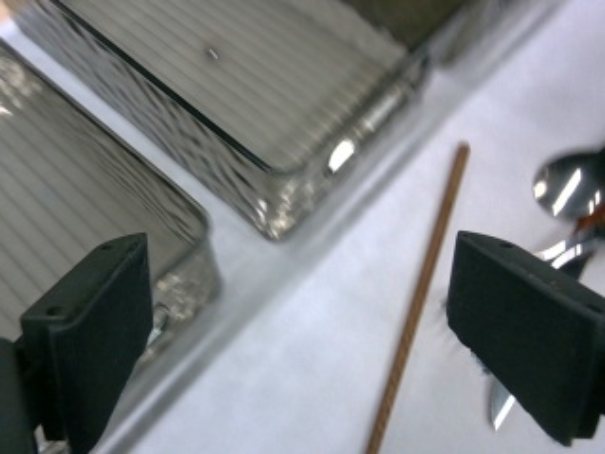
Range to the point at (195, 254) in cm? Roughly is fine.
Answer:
15 centimetres
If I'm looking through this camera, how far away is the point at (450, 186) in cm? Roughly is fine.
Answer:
25 centimetres
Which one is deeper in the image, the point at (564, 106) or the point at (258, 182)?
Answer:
The point at (564, 106)
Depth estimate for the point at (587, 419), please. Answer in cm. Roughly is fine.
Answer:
7 centimetres
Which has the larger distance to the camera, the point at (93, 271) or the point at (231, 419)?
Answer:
The point at (231, 419)
